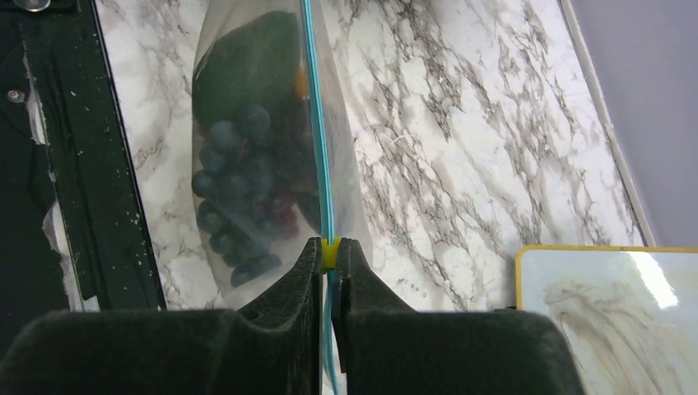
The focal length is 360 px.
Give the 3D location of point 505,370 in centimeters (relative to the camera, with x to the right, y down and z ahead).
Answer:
(1.3, 1.5, 3.0)

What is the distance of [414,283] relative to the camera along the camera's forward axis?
434 millimetres

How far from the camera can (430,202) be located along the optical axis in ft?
1.517

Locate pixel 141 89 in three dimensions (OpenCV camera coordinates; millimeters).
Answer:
(-219, -115, 367)

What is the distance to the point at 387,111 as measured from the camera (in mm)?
464

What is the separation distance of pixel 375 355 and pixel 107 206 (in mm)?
388

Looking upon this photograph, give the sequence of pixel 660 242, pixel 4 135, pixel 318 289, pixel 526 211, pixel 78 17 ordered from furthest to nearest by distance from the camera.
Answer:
pixel 660 242, pixel 526 211, pixel 78 17, pixel 4 135, pixel 318 289

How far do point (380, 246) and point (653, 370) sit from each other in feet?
1.060

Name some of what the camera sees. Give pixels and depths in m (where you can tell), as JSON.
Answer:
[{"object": "strip", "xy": [317, 132]}, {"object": "yellow slider", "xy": [329, 253], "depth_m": 0.130}]

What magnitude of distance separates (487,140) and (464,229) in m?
0.140

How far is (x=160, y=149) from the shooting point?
0.364 metres

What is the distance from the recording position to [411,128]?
47.3 centimetres

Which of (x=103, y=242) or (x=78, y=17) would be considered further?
(x=78, y=17)

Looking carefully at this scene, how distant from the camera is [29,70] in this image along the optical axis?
332 millimetres

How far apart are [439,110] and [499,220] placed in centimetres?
17.4

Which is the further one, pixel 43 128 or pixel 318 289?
pixel 43 128

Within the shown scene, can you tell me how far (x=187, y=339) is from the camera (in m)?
0.032

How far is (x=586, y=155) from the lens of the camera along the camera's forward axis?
1.913ft
